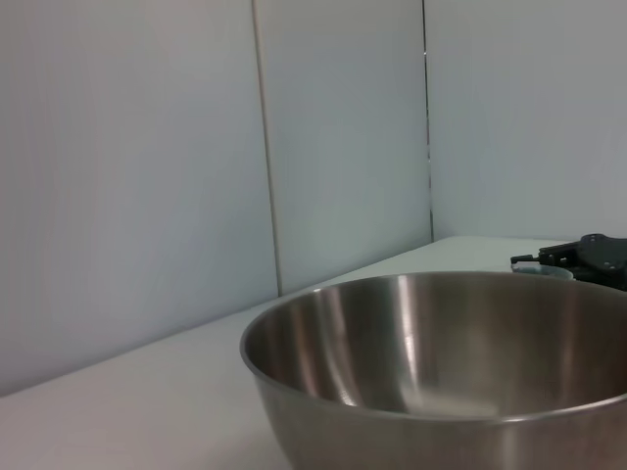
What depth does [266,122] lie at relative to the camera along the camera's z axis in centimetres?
68.8

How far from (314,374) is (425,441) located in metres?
0.166

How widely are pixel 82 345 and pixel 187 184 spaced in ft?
0.608

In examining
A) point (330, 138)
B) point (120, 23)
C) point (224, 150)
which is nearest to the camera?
point (120, 23)

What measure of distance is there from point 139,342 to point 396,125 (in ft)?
1.615

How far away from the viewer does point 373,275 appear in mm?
786

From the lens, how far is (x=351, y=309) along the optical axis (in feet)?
1.328

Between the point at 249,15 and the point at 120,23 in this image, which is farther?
the point at 249,15

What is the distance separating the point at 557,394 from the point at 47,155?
43.2 cm

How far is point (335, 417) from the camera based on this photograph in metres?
0.234

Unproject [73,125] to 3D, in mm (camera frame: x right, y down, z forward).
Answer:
(-203, -97, 524)

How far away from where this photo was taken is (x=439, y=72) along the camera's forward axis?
92.7 centimetres

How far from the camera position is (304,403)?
0.798 ft

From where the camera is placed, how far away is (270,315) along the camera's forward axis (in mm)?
361

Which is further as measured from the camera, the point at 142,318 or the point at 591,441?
the point at 142,318

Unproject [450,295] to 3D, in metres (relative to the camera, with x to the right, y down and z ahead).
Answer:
(0.099, 0.040, 0.415)

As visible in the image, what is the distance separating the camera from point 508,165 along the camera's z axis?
0.889 meters

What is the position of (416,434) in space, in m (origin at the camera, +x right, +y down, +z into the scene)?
(0.040, 0.072, 0.218)

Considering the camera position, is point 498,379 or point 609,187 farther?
point 609,187

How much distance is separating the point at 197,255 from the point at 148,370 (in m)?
0.144

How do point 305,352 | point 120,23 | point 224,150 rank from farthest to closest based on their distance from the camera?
point 224,150 → point 120,23 → point 305,352

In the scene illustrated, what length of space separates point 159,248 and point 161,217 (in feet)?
0.100

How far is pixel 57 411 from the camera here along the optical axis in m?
0.461
